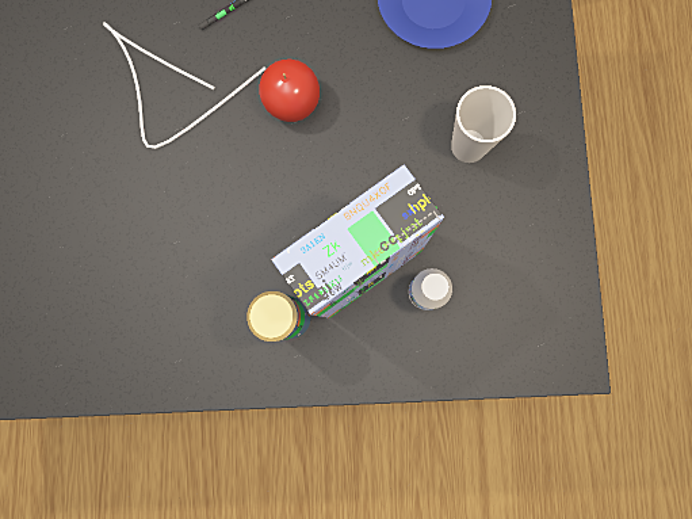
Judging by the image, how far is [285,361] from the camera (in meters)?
0.687

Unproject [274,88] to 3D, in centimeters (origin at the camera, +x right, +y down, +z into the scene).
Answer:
(-8.9, -21.1, 66.0)

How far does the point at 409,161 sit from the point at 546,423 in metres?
0.837

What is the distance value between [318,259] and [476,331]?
29.7 cm

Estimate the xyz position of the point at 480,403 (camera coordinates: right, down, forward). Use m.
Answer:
(0.318, 0.341, 1.255)

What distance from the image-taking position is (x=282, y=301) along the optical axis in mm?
562

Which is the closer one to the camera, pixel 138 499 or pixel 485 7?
pixel 485 7

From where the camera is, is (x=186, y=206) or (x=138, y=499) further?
(x=138, y=499)

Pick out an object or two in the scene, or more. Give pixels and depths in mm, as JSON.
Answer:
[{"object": "pen", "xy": [240, 2], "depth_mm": 742}, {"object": "bottle", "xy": [429, 289], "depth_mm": 594}, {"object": "box", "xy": [360, 244], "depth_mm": 472}]

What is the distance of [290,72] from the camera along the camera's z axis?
0.659 metres

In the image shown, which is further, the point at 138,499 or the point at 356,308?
the point at 138,499

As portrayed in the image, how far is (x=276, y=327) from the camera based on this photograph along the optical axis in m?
0.559

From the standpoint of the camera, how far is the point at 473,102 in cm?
63.4

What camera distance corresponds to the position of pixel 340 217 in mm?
476

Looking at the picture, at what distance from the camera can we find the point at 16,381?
70.0 centimetres

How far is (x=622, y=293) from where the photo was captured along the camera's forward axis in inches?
50.01

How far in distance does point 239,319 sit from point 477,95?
0.406 metres

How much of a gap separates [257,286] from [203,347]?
10.4 cm
